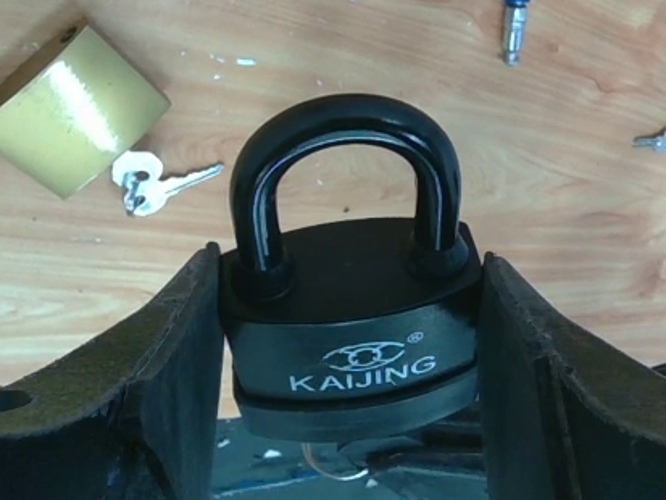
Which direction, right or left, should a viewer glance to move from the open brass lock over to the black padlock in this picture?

Right.

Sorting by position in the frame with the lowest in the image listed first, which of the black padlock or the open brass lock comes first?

The black padlock.

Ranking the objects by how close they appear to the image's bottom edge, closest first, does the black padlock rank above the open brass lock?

Yes.

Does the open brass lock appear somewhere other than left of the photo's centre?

No.

